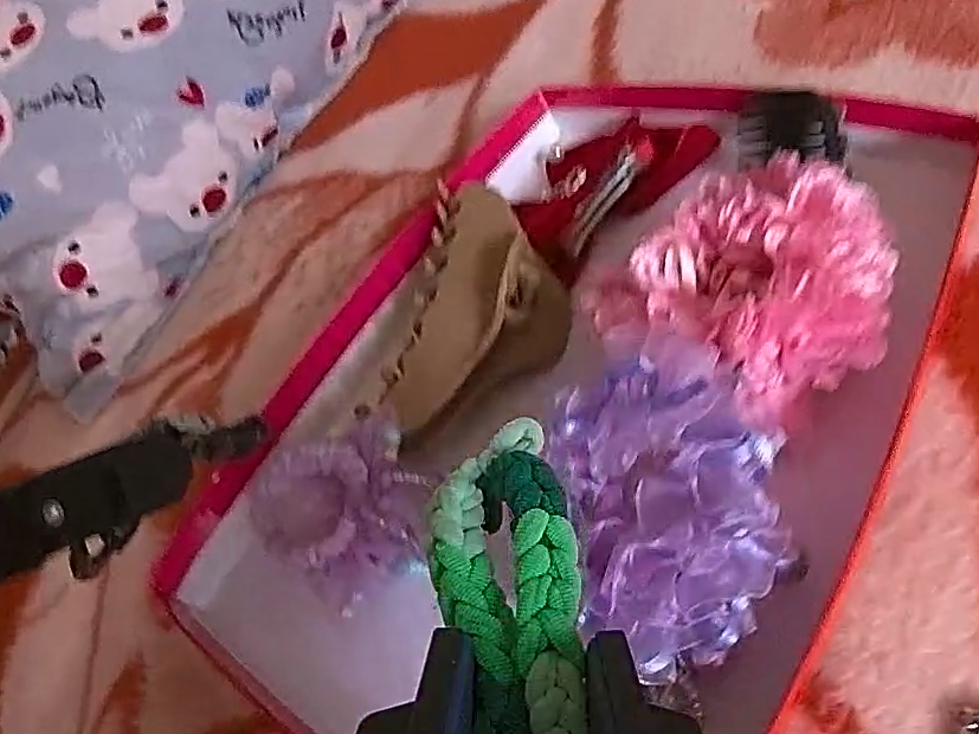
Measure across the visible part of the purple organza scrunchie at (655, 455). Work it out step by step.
True span ≈ 7.5 cm
Edge pixels: (643, 347), (711, 664)
Apparent span = √((711 − 643)² + (664 − 347)²) = 324 px
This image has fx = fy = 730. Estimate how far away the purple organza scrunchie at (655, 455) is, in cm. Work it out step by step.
Depth = focal length × true span / apparent span = 730 × 7.5 / 324 = 16.9 cm
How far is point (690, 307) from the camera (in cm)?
19.0
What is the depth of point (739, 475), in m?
0.15
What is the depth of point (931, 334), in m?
0.17
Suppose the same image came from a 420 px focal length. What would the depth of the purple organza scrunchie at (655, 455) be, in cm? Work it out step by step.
Depth = focal length × true span / apparent span = 420 × 7.5 / 324 = 9.7 cm
